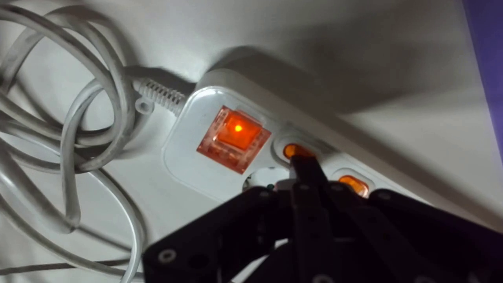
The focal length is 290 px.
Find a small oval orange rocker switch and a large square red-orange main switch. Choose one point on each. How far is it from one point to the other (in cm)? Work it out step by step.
Small oval orange rocker switch: at (294, 151), depth ≈ 17.5 cm
Large square red-orange main switch: at (238, 133), depth ≈ 17.0 cm
Offset across the image ≈ 3.5 cm
Depth offset = 17.5 - 17.0 = 0.5 cm
Total distance = √(offset across the image² + depth offset²) = √(3.5² + 0.5²) = 3.5 cm
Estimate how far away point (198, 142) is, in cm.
17.4
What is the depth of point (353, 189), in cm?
18.5
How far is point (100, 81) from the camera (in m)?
0.175
